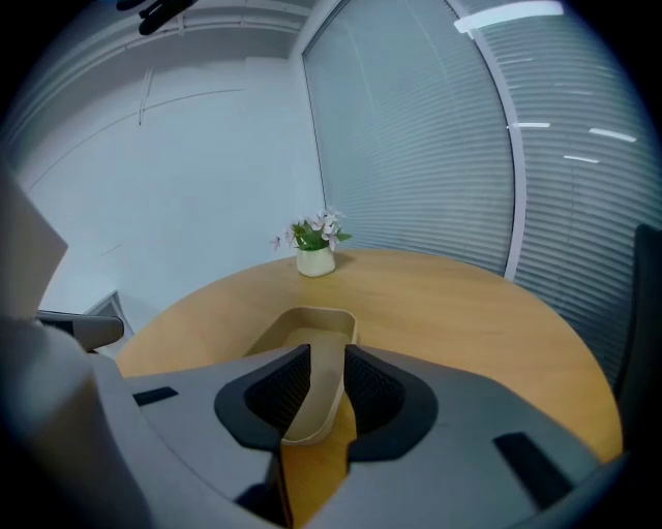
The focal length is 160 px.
point x=198, y=169 depth (from camera) = 75.1 centimetres.
range point x=198, y=169 to point x=241, y=316 = 110.2 centimetres.
point x=345, y=176 distance to camera = 83.2 centimetres.
distance from camera to point x=294, y=147 = 99.5 centimetres.
depth reading for point x=453, y=314 = 22.8 centimetres.
point x=209, y=236 z-depth = 89.1 centimetres.
measured depth of point x=241, y=316 = 31.0 centimetres.
